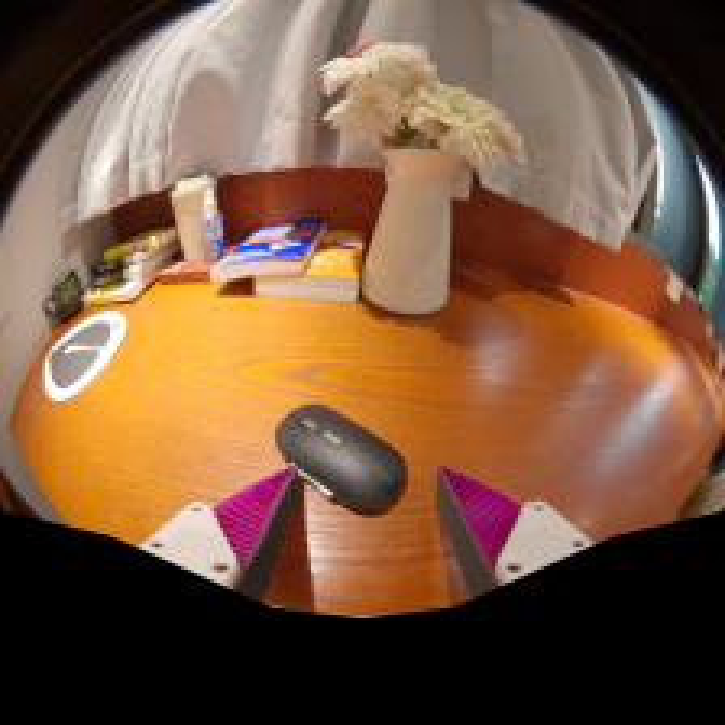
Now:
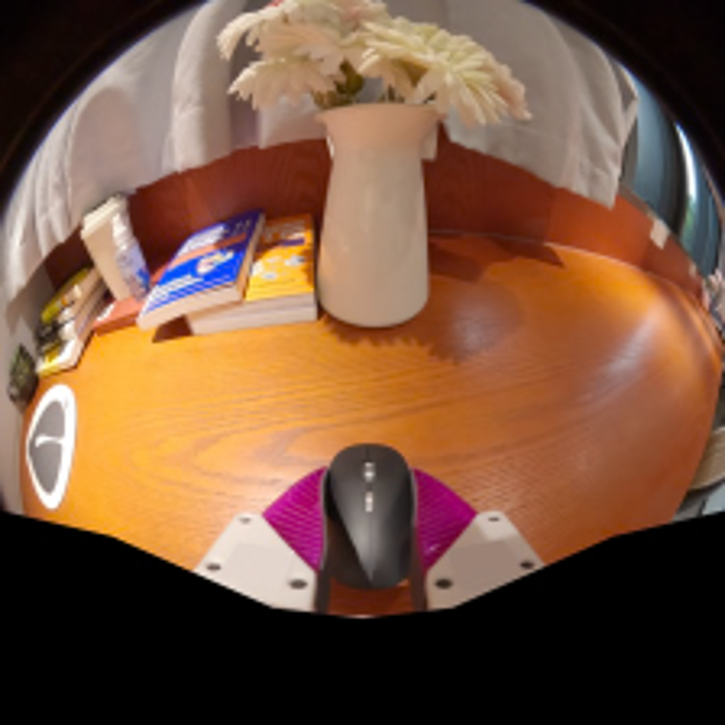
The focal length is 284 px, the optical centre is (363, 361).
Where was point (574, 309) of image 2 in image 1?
[574, 335]
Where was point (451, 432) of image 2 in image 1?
[447, 389]
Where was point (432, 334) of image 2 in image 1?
[445, 327]
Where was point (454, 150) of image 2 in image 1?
[485, 195]
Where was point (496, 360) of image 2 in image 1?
[494, 353]
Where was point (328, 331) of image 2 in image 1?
[364, 311]
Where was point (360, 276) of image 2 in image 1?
[396, 271]
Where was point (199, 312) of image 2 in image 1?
[266, 276]
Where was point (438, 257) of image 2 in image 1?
[462, 280]
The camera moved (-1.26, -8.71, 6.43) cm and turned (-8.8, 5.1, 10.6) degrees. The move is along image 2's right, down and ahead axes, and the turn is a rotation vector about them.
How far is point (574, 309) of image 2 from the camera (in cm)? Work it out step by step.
Match in image 1: (574, 335)
Lens distortion: too large to triangulate
Depth ~ 33.4 cm
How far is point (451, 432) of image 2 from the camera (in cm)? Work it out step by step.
Match in image 1: (447, 389)
Lens distortion: small
Without the rotation = (447, 389) rotated by (8.8, -5.1, -10.6) degrees = (420, 332)
Disparity in y = 332 - 432 = -100 px
Pixels from centre = 332 - 361 = -29 px
Depth = (focal length * move down - pixels from centre * move ahead) / disparity = (284 * (-8.71) - (-29) * 6.43) / (-100) = (-2473.64 - (-186.47)) / (-100) = -2287.17 / (-100) = 22.9 cm
